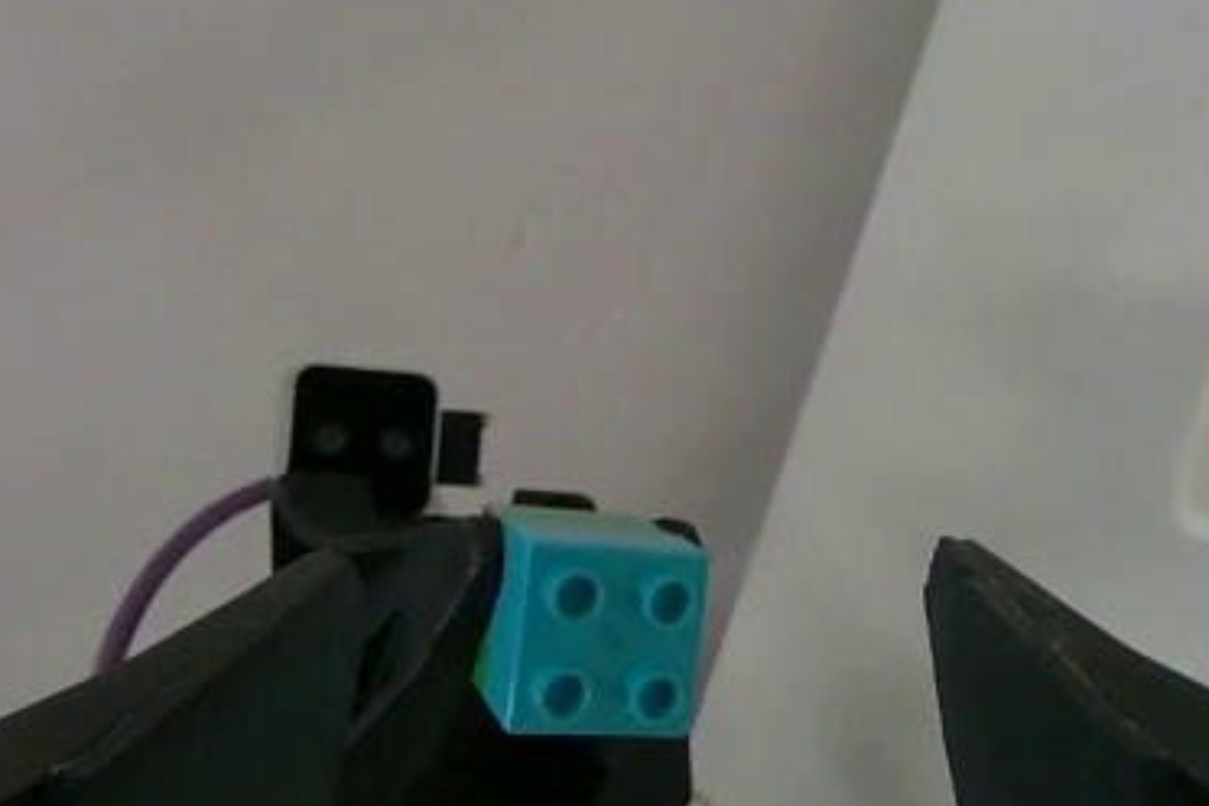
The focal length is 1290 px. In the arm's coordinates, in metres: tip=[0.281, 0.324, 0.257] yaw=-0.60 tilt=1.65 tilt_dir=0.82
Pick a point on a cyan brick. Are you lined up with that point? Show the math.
Cyan brick: at (596, 625)
Spot straight below the gripper: right of the picture
Offset right in the picture ≈ -0.049 m
Offset up in the picture ≈ 0.033 m
Picture right, in the arm's axes = (cos(yaw), sin(yaw)) = (cos(-0.60), sin(-0.60)) = (0.825, -0.565)
Picture up, in the arm's axes = (-sin(yaw), cos(yaw)) = (0.565, 0.825)
Move = offset right × picture right + offset up × picture up = -0.049 × (0.825, -0.565) + 0.033 × (0.565, 0.825) = (-0.022, 0.055) m
Goal = tip + move = (0.281, 0.324) + (-0.022, 0.055) = (0.259, 0.379) m
Distance to move = √((-0.022)² + 0.055²) = 0.059 m
Lined up (within 0.02 m)? 0.059 ≥ 0.02, so no
